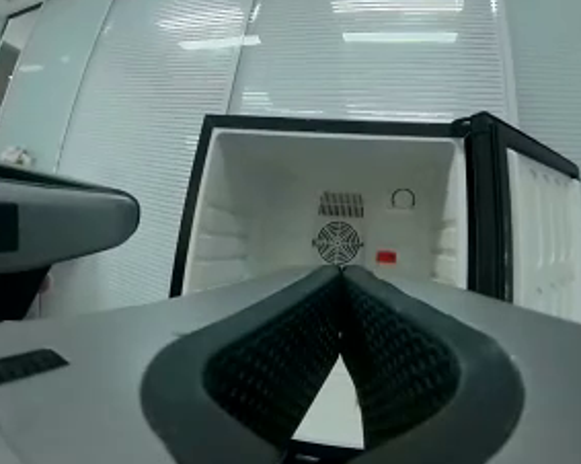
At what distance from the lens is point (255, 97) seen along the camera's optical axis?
1157mm

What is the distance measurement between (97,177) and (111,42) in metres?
0.788

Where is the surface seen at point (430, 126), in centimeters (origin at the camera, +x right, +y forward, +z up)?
(19.5, 38.5, 13.9)

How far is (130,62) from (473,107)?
5.418 feet

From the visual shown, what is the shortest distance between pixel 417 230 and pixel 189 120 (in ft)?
3.515

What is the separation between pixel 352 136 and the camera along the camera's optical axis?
41.4 centimetres

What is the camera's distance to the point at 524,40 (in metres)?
0.761

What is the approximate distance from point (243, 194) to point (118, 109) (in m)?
1.267

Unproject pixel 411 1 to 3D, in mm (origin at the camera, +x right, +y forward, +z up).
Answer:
(462, 898, 867)

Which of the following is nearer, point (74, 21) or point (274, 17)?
point (274, 17)

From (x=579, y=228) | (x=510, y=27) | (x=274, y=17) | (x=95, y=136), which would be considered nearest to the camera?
(x=579, y=228)

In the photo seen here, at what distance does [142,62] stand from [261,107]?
2.546ft

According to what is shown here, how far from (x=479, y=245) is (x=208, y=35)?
1.408 metres

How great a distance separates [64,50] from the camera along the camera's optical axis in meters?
1.651

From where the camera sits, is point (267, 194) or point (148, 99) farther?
point (148, 99)

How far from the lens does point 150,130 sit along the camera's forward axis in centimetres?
134.2

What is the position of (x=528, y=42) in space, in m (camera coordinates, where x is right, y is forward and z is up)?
(0.860, 0.757, 0.619)

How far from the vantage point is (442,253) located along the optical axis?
46.6 cm

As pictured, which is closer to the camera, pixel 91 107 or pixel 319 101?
pixel 319 101

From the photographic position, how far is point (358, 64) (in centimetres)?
99.9

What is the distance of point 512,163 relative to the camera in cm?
33.4

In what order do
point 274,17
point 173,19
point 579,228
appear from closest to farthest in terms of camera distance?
point 579,228
point 274,17
point 173,19

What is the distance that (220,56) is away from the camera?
1.204 meters
